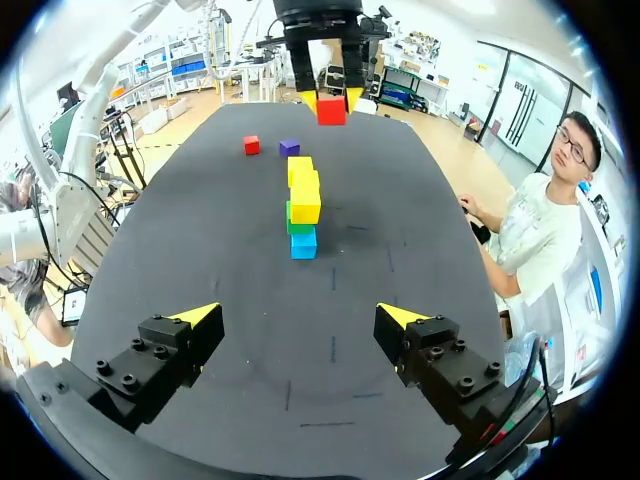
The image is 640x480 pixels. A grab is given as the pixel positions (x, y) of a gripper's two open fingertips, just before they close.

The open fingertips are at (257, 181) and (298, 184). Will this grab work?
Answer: No

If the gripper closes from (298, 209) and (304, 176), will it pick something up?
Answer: No

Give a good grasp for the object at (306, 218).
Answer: [[280, 197], [324, 198]]

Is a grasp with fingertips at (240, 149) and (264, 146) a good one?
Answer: Yes

